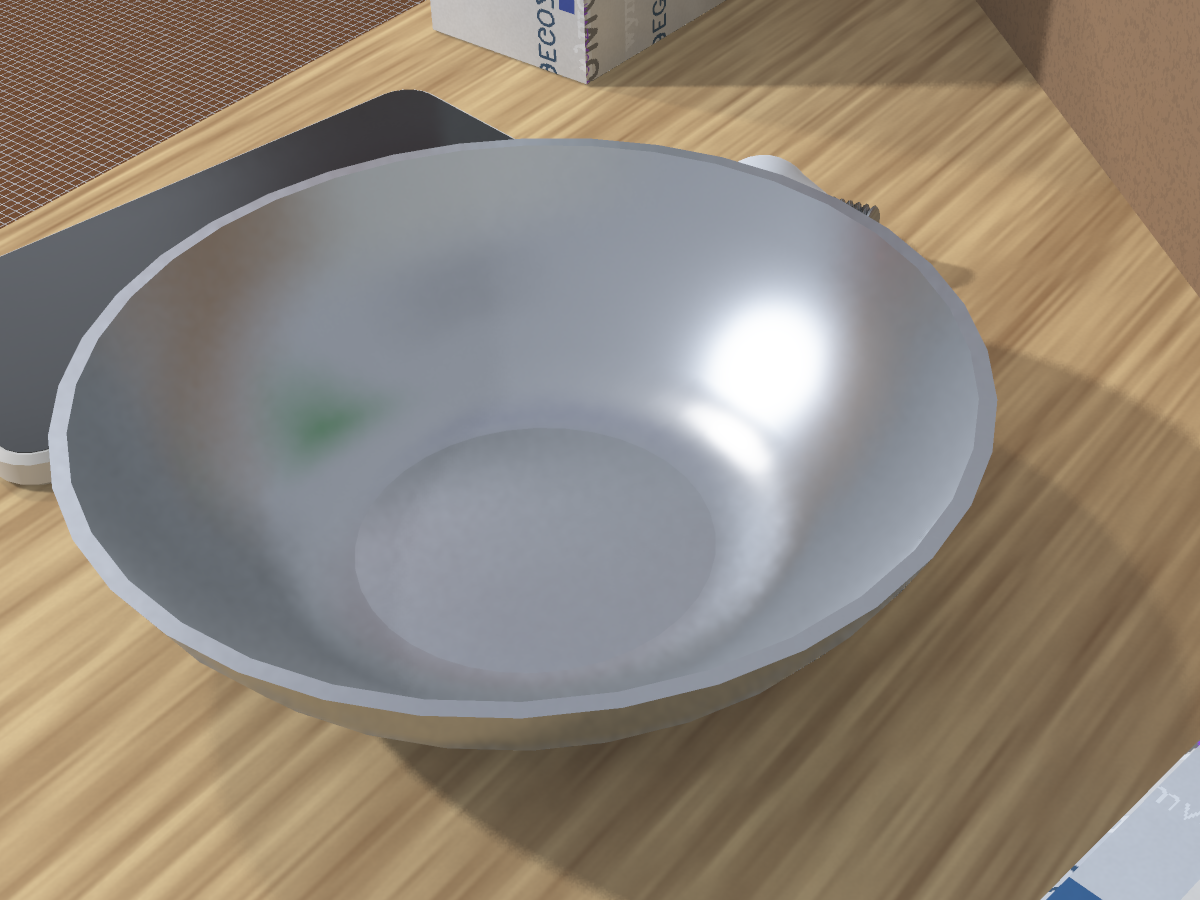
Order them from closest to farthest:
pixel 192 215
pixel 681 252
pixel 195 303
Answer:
pixel 195 303 < pixel 681 252 < pixel 192 215

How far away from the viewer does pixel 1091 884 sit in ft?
0.759

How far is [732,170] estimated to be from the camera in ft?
1.131

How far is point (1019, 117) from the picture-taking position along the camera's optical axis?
1.470ft

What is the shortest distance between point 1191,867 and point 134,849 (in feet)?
0.522

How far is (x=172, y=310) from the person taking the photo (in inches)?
12.70

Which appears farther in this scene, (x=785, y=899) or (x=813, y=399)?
(x=813, y=399)

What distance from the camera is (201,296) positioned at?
32.9 cm

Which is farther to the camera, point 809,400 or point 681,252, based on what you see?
point 681,252

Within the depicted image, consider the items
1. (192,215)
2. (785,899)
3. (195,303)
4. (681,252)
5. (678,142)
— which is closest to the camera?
(785,899)

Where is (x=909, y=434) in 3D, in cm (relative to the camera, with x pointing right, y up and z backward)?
(5.5, 0.3, -30.5)

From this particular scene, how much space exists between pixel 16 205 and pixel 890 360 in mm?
1678

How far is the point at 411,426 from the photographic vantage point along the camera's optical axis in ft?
1.136

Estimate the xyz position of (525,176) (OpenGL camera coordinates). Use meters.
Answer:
(-0.015, 0.057, -0.356)

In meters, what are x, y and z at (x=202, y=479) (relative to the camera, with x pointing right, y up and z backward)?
(-0.073, -0.005, -0.314)

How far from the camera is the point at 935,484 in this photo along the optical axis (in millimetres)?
285

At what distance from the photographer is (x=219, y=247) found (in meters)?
0.332

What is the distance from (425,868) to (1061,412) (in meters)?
0.165

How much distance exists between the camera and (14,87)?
2044 mm

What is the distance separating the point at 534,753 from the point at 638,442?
79 mm

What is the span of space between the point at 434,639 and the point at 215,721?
4.0cm

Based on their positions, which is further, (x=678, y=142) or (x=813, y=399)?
(x=678, y=142)

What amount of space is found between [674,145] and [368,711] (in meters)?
0.239
